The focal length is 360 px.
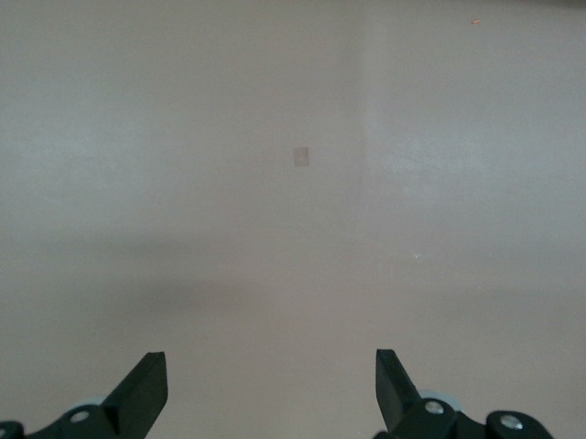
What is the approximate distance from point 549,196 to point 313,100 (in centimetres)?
41.2

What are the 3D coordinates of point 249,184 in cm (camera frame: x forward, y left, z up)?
(55.9, 7.3, 6.2)

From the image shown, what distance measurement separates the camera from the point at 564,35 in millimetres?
545

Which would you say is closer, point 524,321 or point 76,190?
point 76,190

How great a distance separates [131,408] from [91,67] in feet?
1.886

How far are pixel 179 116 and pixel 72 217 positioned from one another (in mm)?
233

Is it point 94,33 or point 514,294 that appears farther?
point 514,294

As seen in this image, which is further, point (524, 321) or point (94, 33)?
point (524, 321)

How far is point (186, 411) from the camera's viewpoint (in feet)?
1.946

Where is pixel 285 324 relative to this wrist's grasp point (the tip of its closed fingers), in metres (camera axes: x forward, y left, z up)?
(0.419, 0.007, -0.103)

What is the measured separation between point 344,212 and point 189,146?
0.869 feet

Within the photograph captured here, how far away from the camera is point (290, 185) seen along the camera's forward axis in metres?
0.561

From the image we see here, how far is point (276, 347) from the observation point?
0.586 metres

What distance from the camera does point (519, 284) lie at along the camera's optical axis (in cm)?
58.3

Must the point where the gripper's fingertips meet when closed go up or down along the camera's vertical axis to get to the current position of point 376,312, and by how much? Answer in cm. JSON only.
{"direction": "down", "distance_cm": 8.4}

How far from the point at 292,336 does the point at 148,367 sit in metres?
0.471

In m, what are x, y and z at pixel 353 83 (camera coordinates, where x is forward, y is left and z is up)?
(0.547, -0.090, 0.216)

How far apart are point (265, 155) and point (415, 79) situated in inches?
10.24

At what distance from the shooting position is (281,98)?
547mm

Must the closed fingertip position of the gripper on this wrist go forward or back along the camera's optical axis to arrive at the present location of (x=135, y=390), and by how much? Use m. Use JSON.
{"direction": "back", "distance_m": 0.043}

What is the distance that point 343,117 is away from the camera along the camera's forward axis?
0.552 metres

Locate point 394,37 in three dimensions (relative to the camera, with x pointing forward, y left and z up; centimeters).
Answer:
(54.1, -15.1, 28.5)

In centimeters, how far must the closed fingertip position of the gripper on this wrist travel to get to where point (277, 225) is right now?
40.7

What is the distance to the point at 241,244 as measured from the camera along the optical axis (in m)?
0.568

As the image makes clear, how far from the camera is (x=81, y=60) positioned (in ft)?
1.755
